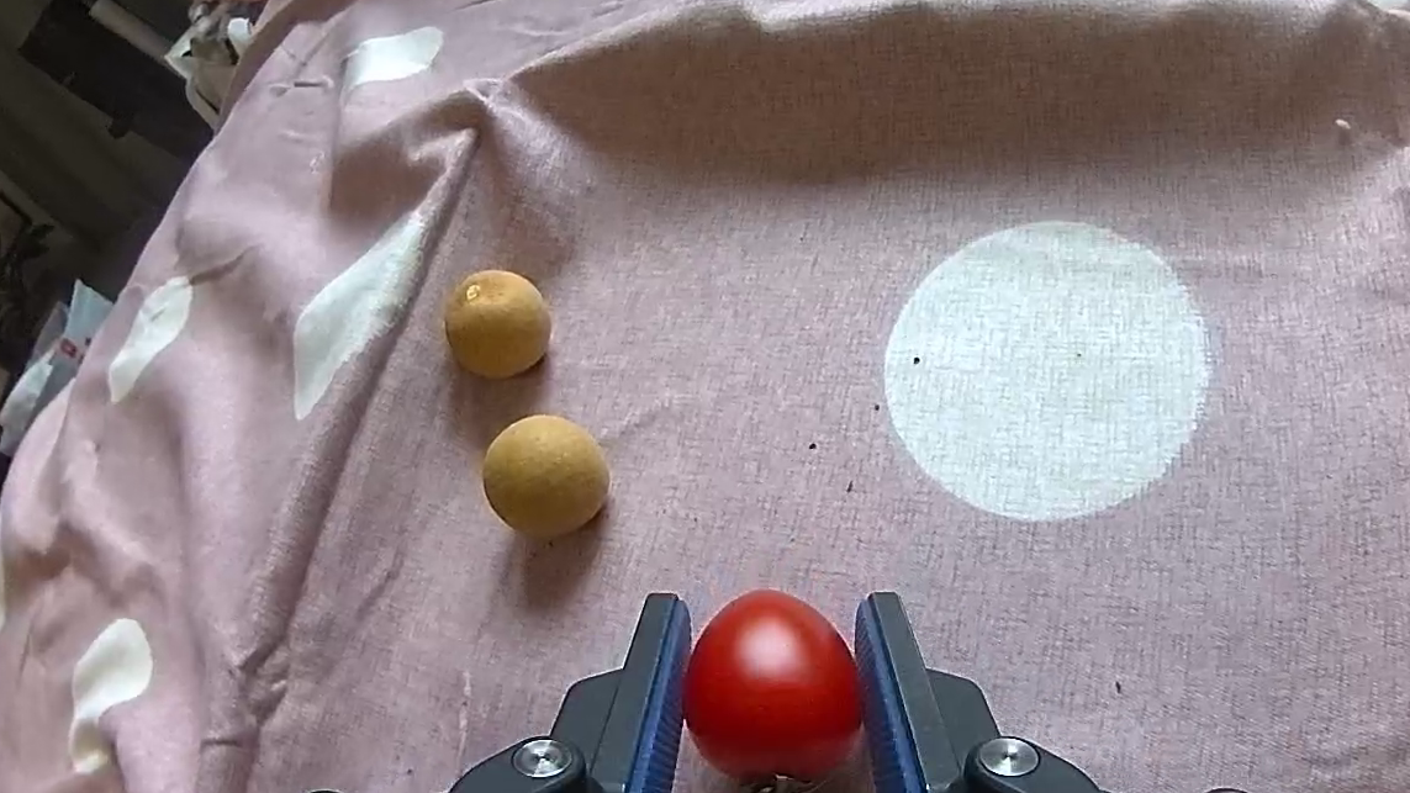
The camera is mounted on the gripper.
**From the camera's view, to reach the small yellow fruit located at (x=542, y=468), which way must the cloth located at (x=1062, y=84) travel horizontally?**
Left.

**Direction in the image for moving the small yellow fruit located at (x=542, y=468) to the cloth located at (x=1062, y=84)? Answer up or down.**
Up.

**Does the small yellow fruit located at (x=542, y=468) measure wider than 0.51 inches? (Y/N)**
Y.

